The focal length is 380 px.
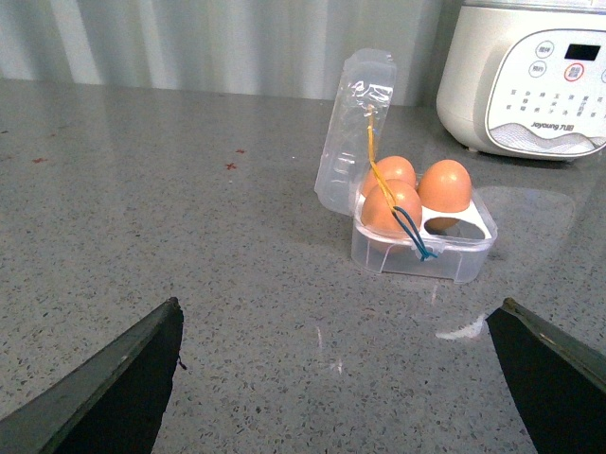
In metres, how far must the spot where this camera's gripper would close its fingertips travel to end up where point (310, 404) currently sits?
0.107

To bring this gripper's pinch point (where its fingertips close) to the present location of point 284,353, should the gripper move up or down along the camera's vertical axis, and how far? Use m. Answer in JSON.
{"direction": "down", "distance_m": 0.046}

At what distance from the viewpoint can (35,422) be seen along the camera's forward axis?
59 millimetres

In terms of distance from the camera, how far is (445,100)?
1.701ft

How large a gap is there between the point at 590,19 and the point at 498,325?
448mm

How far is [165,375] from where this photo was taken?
8.9 centimetres

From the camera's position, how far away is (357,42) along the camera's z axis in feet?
2.199

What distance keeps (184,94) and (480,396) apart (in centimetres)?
69.6

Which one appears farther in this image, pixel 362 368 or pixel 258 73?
pixel 258 73

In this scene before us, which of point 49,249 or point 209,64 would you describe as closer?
point 49,249

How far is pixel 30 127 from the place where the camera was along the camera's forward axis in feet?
1.663

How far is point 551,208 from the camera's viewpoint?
38.3 centimetres

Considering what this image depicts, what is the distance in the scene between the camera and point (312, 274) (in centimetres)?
27.1

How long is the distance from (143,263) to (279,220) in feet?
0.384

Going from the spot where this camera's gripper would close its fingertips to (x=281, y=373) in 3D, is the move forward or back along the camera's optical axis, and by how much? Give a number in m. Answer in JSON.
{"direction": "forward", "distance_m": 0.100}

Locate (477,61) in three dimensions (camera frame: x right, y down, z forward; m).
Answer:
(0.209, -0.204, 0.447)

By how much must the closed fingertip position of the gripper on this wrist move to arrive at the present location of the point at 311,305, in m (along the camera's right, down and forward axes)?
(-0.003, 0.026, 0.144)

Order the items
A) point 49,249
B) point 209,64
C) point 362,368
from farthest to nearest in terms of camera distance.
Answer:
point 209,64 > point 49,249 > point 362,368

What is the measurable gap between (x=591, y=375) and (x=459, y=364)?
0.152 m

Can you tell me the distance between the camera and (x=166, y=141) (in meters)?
0.487

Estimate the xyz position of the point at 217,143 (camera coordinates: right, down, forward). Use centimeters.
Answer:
(-11.1, -11.6, 49.0)

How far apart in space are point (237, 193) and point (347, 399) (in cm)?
23.7

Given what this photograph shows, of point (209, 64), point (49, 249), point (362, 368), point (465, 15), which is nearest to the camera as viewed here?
point (362, 368)

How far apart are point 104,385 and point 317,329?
170 millimetres

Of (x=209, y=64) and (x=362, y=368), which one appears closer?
(x=362, y=368)

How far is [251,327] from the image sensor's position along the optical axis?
0.227 meters

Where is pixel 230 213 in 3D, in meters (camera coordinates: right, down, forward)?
(-0.064, -0.018, 0.338)
